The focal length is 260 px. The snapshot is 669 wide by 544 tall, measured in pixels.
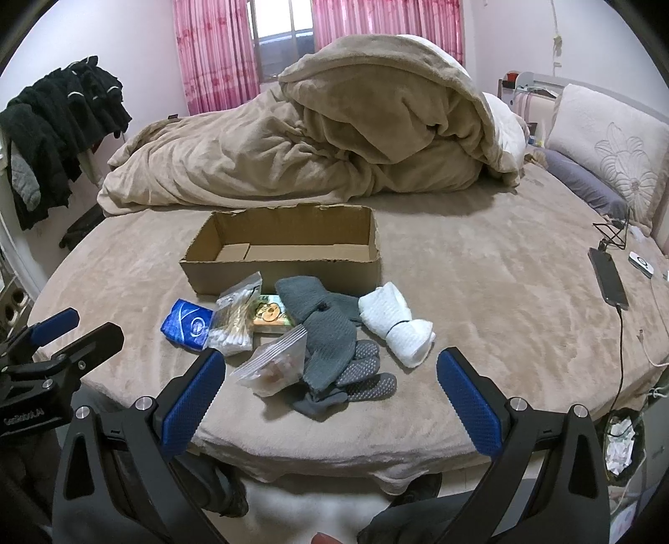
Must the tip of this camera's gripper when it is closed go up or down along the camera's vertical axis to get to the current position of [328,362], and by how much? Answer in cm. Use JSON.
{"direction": "down", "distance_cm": 4.5}

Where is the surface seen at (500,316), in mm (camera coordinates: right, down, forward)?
(223, 55, 282)

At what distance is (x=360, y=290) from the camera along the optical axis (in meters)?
0.308

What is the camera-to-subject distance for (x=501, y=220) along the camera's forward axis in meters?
0.459

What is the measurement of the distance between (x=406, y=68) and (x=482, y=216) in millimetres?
336

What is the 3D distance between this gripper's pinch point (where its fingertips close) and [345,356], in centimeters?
11.5

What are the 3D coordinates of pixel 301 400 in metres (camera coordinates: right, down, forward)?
(-0.030, 0.128, 0.238)

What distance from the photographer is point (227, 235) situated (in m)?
0.407

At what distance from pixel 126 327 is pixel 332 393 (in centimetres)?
33.1

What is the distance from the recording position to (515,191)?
22.61 inches

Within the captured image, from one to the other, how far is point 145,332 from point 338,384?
28.6 centimetres

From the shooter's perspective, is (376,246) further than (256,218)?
No

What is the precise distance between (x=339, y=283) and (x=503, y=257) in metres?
0.295

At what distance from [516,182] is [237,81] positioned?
2.800 meters

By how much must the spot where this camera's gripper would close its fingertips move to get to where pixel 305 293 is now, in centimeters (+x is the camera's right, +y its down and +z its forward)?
(-2.6, -1.7, 12.7)

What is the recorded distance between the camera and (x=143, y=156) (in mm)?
579

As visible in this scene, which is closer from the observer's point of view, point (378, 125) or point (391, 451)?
point (391, 451)

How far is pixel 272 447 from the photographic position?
21.7 centimetres

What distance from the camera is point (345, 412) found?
0.229 meters

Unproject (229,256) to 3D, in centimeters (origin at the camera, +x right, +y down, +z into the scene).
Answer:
(-16.4, -2.9, 39.6)

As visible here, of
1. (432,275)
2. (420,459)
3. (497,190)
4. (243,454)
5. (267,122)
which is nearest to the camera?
(420,459)

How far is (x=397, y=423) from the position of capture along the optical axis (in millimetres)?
215

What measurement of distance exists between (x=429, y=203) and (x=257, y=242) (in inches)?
14.46

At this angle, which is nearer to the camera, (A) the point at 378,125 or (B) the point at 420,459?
(B) the point at 420,459

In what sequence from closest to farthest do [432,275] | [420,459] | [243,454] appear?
[420,459] → [243,454] → [432,275]

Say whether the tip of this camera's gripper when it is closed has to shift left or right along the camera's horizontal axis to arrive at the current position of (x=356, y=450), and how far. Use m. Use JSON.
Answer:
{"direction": "right", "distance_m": 0.024}

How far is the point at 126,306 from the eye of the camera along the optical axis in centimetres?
33.2
